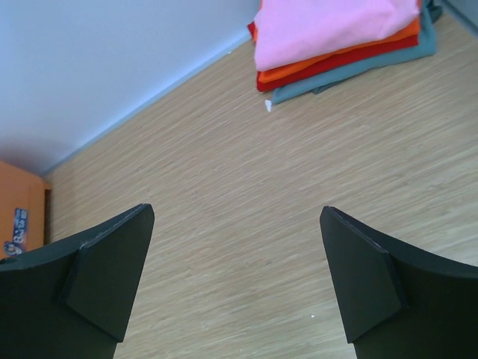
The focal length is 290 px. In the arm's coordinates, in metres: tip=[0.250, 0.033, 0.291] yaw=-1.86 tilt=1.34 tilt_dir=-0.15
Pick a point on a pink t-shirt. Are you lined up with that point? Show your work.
Pink t-shirt: pixel (297, 30)
Where the gripper would land if lowered straight down: (343, 274)
Gap right in the image ≈ 0.003 m
Gap up in the image ≈ 0.316 m
Image right, in the arm's axes = (cos(yaw), sin(yaw)) = (cos(-1.86), sin(-1.86)) = (-0.285, -0.958)
Image up, in the arm's axes = (-sin(yaw), cos(yaw)) = (0.958, -0.285)
Move = gap right × image right + gap up × image up = 0.003 × (-0.285, -0.958) + 0.316 × (0.958, -0.285) = (0.302, -0.093) m
New position = tip + move = (0.250, 0.033) + (0.302, -0.093) = (0.552, -0.060) m
Length of the move = √(0.302² + (-0.093)²) = 0.316 m
Lined up (within 0.02 m)? 0.316 ≥ 0.02, so no
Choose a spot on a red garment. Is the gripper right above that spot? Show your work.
Red garment: pixel (337, 60)
Where the gripper would land if lowered straight down: (343, 274)
Gap right in the image ≈ 0.043 m (measured in the arm's xy plane; from this camera angle, the point appears left of the landing spot)
Gap up in the image ≈ 0.301 m
Image right, in the arm's axes = (cos(yaw), sin(yaw)) = (cos(-1.86), sin(-1.86)) = (-0.285, -0.958)
Image up, in the arm's axes = (-sin(yaw), cos(yaw)) = (0.958, -0.285)
Move = gap right × image right + gap up × image up = 0.043 × (-0.285, -0.958) + 0.301 × (0.958, -0.285) = (0.276, -0.127) m
New position = tip + move = (0.250, 0.033) + (0.276, -0.127) = (0.526, -0.094) m
Length of the move = √(0.276² + (-0.127)²) = 0.304 m
Lined up (within 0.02 m)? 0.304 ≥ 0.02, so no
